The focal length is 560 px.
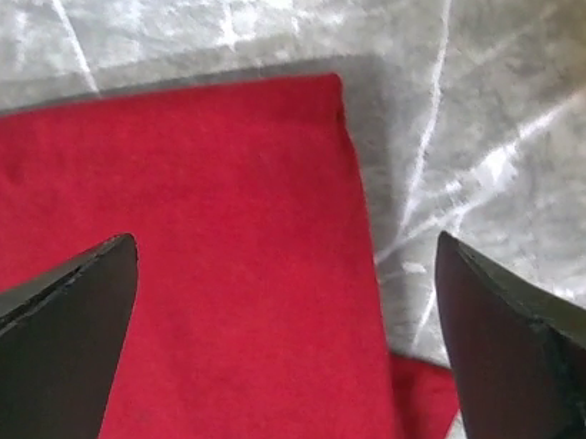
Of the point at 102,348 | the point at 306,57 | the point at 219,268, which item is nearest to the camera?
the point at 102,348

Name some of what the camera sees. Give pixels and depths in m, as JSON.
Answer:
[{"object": "red t-shirt", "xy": [163, 293], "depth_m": 0.239}]

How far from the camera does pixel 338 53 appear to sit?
192 millimetres

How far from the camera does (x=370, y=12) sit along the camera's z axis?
0.596ft

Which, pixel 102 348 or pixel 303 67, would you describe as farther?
pixel 303 67

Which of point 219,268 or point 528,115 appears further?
point 219,268

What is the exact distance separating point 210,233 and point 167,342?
6.5 centimetres

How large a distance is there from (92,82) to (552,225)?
18.6 cm

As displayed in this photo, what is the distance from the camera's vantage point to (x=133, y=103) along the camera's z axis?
199 millimetres

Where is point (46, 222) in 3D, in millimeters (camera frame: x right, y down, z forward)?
(-100, 1, 231)

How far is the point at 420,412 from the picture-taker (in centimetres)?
25.7

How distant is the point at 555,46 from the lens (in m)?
0.173

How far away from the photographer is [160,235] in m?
0.223

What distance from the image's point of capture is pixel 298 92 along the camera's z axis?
0.175m

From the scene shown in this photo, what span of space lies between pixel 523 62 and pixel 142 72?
13.9cm

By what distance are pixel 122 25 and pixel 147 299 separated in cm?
11.3

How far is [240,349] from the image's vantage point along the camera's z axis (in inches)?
9.62

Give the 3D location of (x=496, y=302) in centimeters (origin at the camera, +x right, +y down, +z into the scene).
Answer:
(3.6, 1.5, 10.0)
